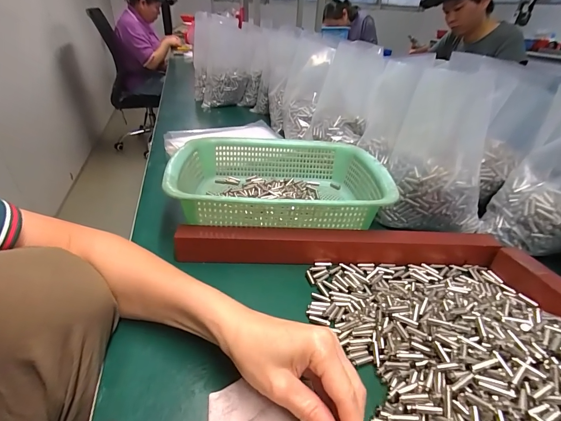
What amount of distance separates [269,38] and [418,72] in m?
0.694

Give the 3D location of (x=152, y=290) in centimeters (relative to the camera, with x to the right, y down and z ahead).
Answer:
(-11.0, 6.9, 26.1)

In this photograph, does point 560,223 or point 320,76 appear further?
point 320,76

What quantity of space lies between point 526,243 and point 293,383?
0.376m

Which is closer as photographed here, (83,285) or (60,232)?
(83,285)

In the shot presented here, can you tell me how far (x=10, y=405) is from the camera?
0.187 metres

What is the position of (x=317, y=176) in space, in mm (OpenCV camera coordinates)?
(67, -61, 560)

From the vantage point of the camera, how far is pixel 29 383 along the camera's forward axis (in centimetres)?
19.2

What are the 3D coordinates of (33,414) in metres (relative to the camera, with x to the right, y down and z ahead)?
(-0.160, 0.132, 0.196)

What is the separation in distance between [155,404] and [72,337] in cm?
8.0

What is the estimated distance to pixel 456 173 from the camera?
0.409 meters

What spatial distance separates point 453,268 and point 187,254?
0.332 m

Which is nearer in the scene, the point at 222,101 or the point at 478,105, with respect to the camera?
the point at 478,105

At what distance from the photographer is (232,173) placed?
545 millimetres

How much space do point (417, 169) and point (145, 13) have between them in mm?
2158

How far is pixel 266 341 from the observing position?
216mm

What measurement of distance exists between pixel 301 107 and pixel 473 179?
0.402 m

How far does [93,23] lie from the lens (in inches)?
78.71

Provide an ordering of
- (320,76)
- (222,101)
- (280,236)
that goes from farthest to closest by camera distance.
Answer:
(222,101)
(320,76)
(280,236)

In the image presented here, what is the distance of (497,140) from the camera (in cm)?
50.4

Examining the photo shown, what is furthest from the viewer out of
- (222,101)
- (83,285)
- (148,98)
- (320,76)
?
(148,98)

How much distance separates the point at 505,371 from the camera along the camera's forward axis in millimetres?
225

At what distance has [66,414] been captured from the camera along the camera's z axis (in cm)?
21.8
